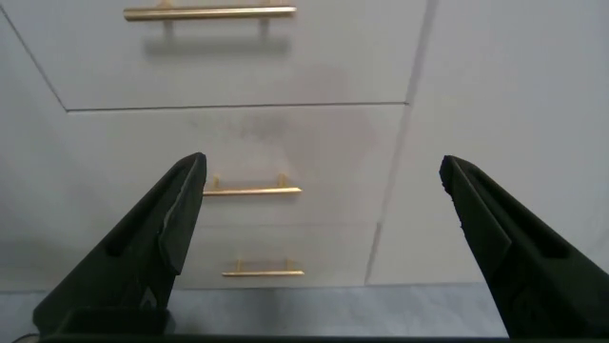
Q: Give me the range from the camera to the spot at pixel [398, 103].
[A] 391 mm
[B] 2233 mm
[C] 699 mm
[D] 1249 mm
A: A
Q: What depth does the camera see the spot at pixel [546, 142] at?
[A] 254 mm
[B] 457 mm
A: B
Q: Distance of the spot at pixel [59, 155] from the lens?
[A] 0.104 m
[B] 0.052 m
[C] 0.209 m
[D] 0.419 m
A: D
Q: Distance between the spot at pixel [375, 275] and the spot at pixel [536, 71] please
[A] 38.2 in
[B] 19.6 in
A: B
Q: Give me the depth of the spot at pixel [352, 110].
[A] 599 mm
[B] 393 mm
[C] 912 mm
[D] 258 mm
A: B
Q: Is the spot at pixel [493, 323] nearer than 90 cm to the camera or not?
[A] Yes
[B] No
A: A
